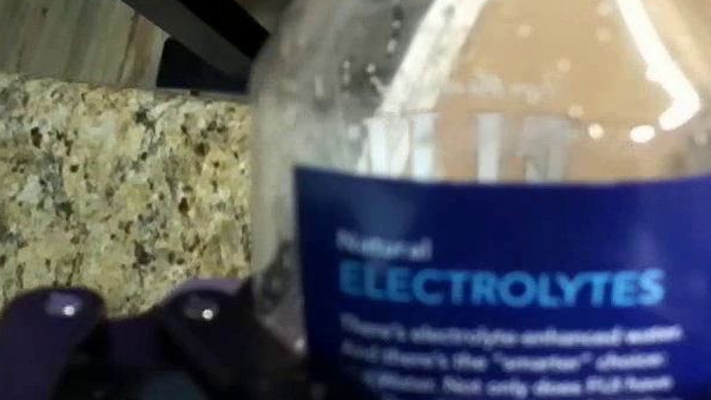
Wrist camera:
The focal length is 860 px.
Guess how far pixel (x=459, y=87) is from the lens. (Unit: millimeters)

96 millimeters

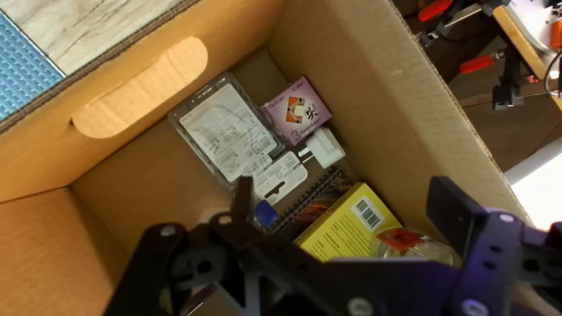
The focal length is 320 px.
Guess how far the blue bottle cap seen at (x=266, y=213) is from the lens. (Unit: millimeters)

395 millimeters

